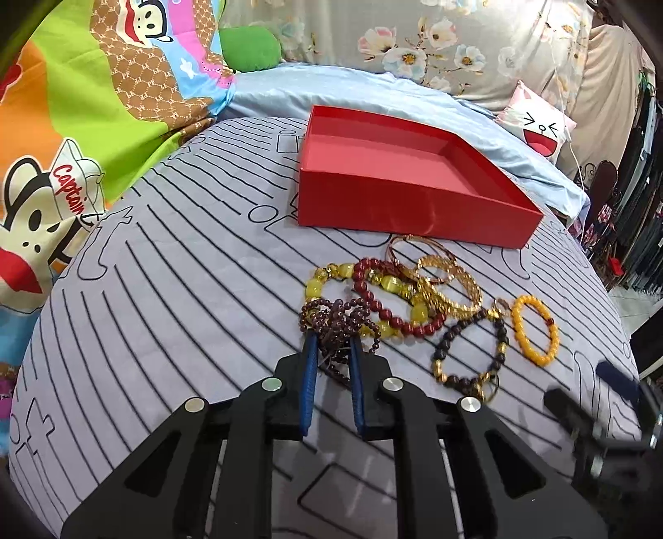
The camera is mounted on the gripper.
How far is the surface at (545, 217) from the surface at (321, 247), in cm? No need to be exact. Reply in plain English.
From the surface at (545, 217) to the surface at (321, 247) it is 39 cm.
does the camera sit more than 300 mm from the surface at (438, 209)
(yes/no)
no
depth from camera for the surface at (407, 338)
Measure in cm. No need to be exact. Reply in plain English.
Relative to the camera, the surface at (407, 338) sits at a depth of 15 cm.
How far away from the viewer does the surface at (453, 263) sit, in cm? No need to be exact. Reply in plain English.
Relative to the camera, the surface at (453, 263) sits at a depth of 19 cm.
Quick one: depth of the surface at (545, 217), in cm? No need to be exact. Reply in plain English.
From the viewpoint of this photo, the surface at (545, 217) is 30 cm away.
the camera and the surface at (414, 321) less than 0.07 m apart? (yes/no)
no
